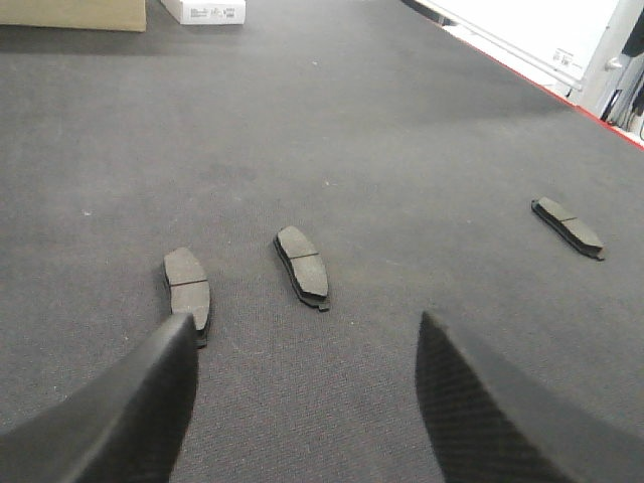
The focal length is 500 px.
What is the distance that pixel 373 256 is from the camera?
53.1cm

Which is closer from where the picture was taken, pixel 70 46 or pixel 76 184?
pixel 76 184

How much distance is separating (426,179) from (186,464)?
47.2cm

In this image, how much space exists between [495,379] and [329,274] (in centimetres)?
41.1

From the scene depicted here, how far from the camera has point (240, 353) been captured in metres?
0.41

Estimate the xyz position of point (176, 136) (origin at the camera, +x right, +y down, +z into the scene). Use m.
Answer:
(-0.177, -0.110, 0.665)

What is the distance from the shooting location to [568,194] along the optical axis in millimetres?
703

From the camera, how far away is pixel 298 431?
0.36m

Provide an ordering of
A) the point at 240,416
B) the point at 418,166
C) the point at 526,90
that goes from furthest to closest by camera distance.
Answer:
the point at 526,90
the point at 418,166
the point at 240,416

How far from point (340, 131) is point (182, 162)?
0.25m

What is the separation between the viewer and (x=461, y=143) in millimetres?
783

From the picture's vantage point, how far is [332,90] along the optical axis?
87.9 cm

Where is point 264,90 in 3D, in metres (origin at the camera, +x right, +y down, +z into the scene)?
(-0.076, -0.216, 0.833)

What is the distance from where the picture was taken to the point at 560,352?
1.527ft

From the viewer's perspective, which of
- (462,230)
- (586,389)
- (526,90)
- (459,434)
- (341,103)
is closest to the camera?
(459,434)

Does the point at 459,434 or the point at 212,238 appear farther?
the point at 212,238

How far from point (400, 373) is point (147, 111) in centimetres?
50.9

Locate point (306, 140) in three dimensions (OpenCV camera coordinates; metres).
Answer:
(-0.004, -0.113, 0.713)

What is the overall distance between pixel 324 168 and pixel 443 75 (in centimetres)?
50.0

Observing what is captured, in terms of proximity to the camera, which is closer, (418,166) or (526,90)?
(418,166)

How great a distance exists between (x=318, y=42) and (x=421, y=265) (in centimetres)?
69.6

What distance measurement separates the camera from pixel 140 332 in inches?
16.11

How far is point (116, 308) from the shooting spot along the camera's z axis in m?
0.42
